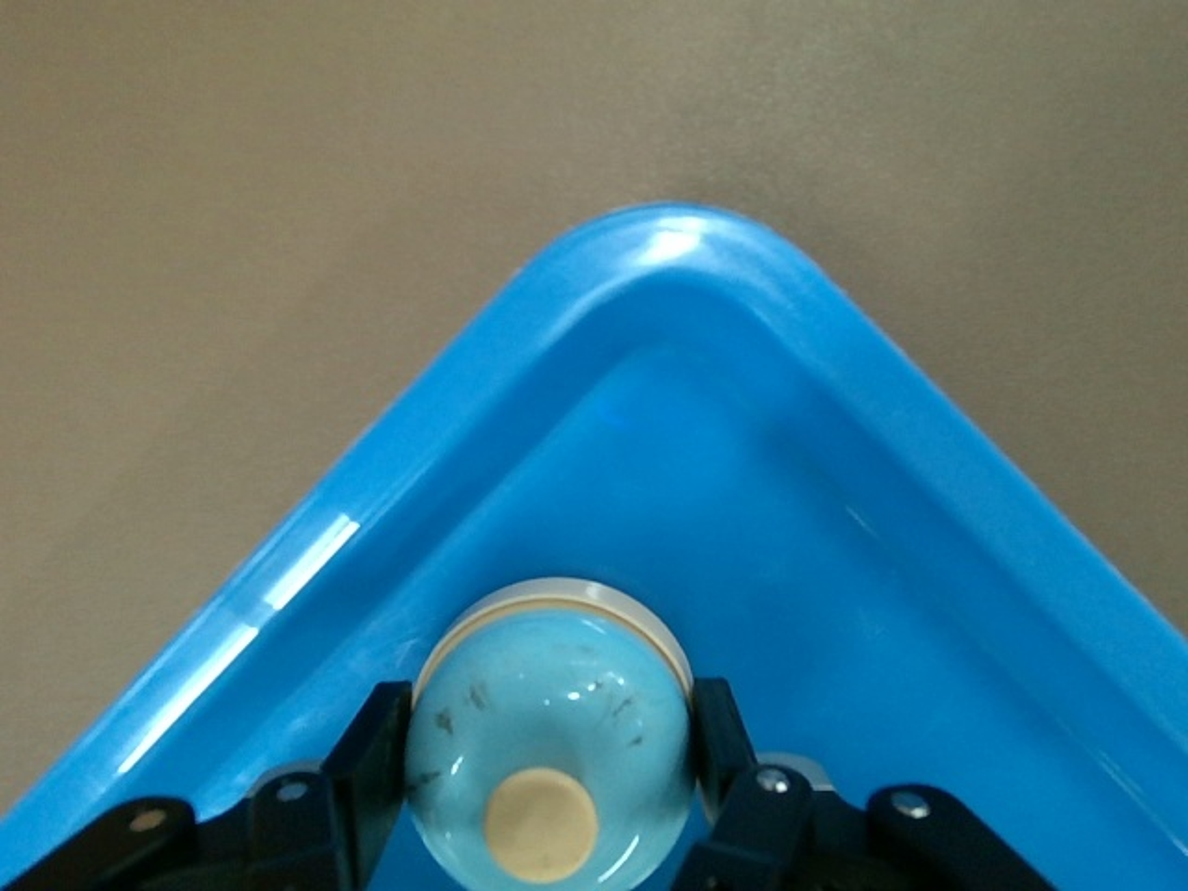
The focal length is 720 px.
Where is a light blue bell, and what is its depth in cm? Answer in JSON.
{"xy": [552, 752], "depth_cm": 12.6}
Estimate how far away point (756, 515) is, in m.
0.163
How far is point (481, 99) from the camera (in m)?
0.162
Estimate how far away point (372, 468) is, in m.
0.131
